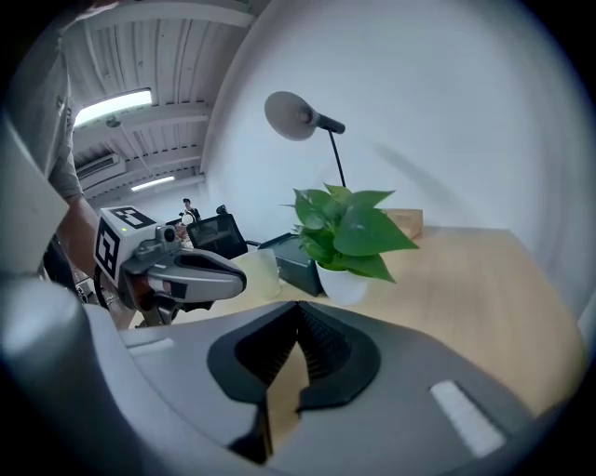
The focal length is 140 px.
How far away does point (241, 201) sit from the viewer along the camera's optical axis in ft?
5.877

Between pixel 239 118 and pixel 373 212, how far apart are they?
1768 millimetres

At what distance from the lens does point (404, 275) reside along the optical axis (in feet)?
0.824

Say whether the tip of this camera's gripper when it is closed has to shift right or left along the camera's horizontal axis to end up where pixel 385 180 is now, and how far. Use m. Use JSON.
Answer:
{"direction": "right", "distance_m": 0.376}

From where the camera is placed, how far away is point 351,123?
0.529m

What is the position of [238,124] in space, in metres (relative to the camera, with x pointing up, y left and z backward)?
(1.230, 0.663, -1.240)

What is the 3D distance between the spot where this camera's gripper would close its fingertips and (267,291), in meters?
0.217

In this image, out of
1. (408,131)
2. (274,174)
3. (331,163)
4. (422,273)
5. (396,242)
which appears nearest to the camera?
(396,242)

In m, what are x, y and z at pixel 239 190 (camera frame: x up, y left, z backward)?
(0.601, 0.782, -1.729)

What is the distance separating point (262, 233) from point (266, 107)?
4.594ft

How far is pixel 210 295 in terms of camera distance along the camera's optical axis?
0.121 metres

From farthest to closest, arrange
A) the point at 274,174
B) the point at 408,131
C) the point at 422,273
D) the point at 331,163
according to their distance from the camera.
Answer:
the point at 274,174, the point at 331,163, the point at 408,131, the point at 422,273

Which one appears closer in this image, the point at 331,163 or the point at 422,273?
the point at 422,273

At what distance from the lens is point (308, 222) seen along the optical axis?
0.194 m

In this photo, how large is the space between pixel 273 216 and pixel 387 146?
3.448ft

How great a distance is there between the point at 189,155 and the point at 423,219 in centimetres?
433.7

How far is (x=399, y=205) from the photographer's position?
0.517 meters

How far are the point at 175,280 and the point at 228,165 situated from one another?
218.1 cm

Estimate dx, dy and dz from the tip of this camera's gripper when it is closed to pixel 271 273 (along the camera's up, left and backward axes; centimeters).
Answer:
(-2.8, 5.2, -18.3)

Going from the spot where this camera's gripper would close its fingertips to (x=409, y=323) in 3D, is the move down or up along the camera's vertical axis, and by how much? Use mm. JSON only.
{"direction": "down", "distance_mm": 74}

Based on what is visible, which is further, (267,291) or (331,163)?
(331,163)

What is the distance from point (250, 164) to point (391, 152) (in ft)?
4.278

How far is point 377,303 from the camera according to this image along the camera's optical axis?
20.9cm

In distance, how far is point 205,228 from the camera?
1.166 m

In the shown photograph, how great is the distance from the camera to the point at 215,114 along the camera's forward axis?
1.525 m

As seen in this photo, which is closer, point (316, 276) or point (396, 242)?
point (396, 242)

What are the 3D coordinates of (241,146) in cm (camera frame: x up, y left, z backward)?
(99.3, 63.8, -134.8)
